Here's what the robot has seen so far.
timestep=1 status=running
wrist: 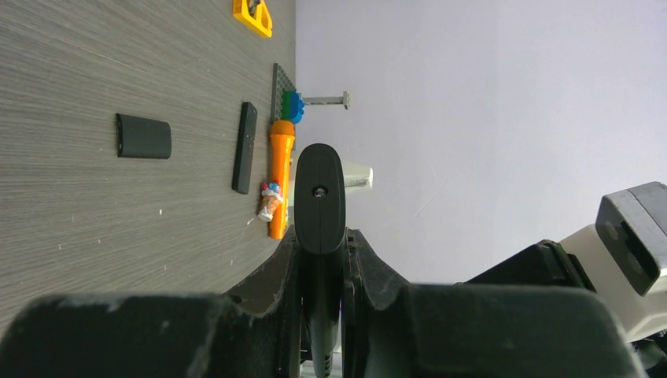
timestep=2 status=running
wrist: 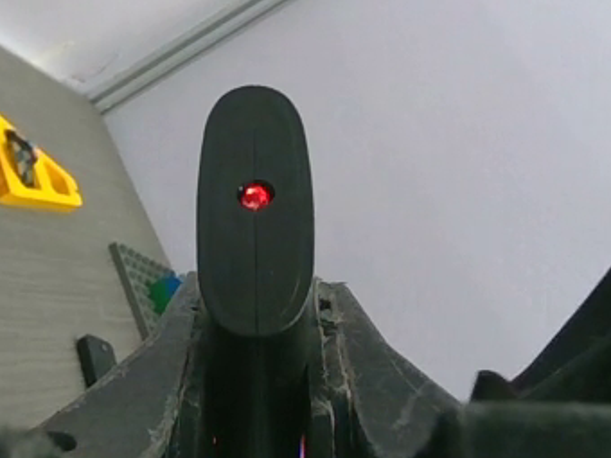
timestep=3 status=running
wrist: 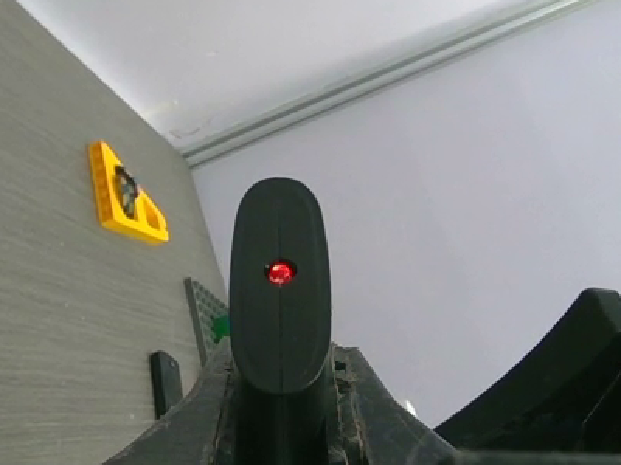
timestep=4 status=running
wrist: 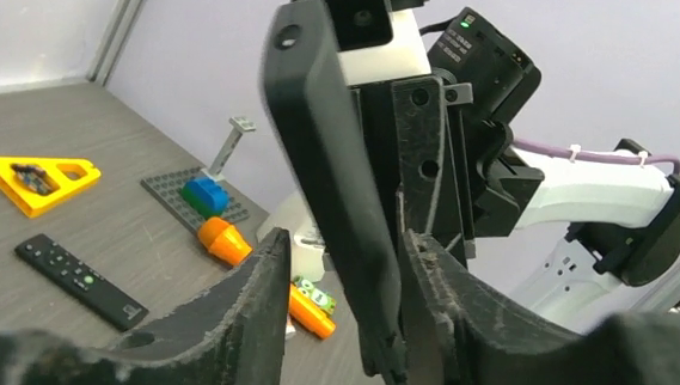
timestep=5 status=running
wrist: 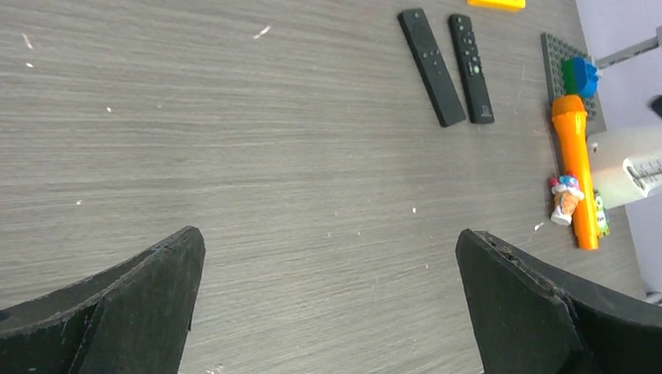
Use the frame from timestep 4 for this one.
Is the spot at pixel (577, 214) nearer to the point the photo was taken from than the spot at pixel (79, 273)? Yes.
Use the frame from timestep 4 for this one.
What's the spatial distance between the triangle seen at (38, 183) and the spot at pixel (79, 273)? 141 mm.
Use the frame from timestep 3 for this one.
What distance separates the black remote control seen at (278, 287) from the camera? 99 mm.
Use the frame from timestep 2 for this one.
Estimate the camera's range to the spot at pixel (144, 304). 792 mm.
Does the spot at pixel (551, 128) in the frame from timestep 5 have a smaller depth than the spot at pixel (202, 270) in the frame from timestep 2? No.
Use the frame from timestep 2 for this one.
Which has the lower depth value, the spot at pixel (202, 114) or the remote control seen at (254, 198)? The remote control seen at (254, 198).
